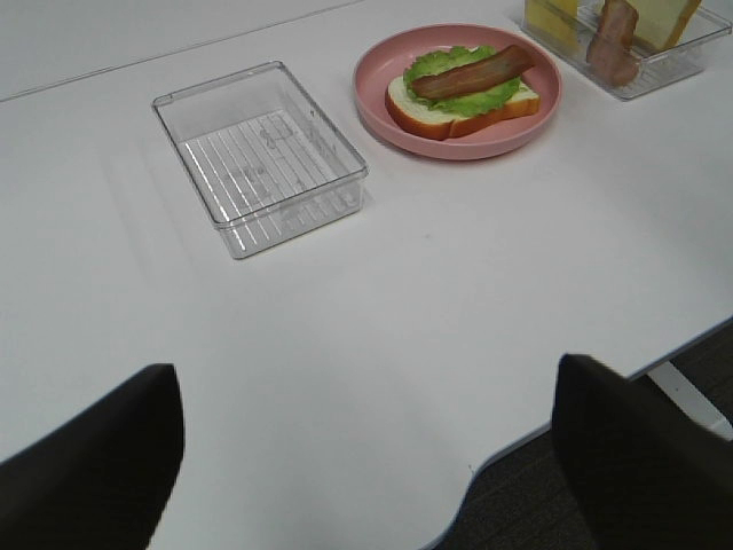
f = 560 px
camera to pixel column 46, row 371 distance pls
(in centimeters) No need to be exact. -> 40
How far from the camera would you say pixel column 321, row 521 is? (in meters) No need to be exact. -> 0.33
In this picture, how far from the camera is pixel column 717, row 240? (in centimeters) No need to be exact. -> 47
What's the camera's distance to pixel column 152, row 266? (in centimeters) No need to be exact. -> 46
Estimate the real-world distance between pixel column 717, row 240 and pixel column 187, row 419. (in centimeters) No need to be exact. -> 43
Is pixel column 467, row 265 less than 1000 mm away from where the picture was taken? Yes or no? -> Yes.
